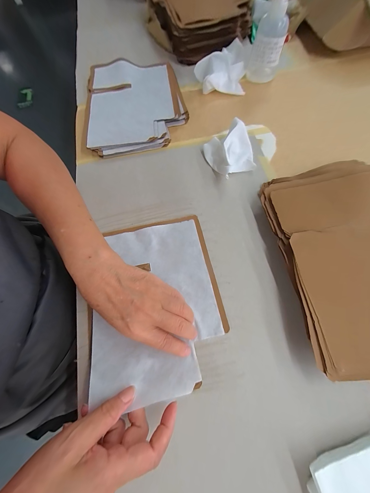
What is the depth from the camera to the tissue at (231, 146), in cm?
33.9
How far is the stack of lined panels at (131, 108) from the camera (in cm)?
41.2
